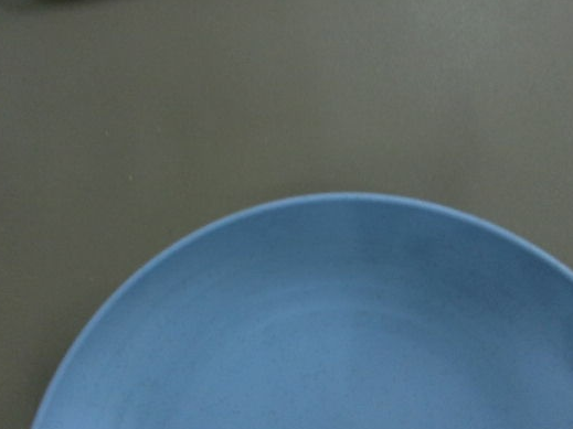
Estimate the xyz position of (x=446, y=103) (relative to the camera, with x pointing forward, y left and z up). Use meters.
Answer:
(0.198, -0.063, 0.044)

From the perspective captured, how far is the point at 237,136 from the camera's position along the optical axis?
20.7cm

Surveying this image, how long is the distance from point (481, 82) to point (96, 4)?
0.17m

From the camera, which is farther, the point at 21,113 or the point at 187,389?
the point at 21,113

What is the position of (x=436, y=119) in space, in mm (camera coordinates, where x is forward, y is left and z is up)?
(198, -59, 37)

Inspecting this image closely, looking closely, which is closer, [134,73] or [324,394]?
[324,394]

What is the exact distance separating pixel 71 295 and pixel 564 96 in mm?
208

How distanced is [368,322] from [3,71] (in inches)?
7.50

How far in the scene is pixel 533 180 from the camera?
0.19 m

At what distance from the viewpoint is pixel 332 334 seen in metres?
0.19

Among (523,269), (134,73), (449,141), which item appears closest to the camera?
(523,269)

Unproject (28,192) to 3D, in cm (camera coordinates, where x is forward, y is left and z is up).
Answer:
(21.5, 10.9, 0.9)

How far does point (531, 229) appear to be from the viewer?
18.8cm

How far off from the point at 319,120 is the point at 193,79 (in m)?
0.06

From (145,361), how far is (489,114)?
16.1 cm

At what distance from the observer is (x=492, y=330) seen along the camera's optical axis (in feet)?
0.60

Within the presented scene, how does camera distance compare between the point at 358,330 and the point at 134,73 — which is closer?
the point at 358,330

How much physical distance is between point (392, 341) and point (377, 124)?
0.274 feet

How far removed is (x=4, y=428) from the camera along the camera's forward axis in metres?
0.20

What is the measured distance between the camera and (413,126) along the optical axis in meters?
0.20

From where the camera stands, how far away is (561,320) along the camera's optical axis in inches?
6.83

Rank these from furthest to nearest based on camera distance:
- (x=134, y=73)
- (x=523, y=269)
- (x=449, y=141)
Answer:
(x=134, y=73) > (x=449, y=141) > (x=523, y=269)

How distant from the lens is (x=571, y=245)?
0.19 m
